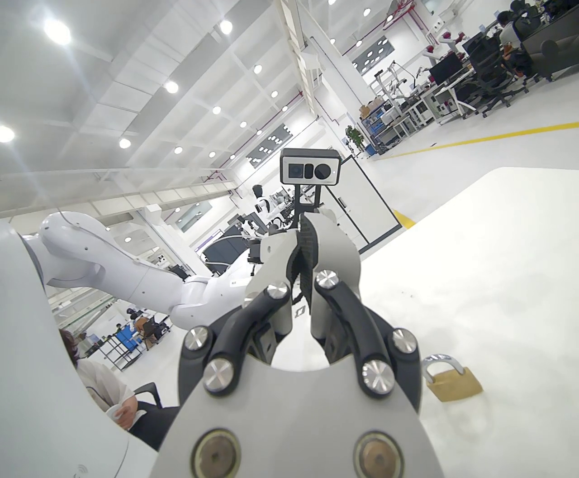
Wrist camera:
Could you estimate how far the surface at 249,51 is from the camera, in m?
3.95
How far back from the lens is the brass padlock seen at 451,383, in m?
0.20
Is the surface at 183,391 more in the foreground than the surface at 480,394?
Yes.
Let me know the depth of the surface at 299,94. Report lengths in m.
6.02
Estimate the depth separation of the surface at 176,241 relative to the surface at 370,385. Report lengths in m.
5.05
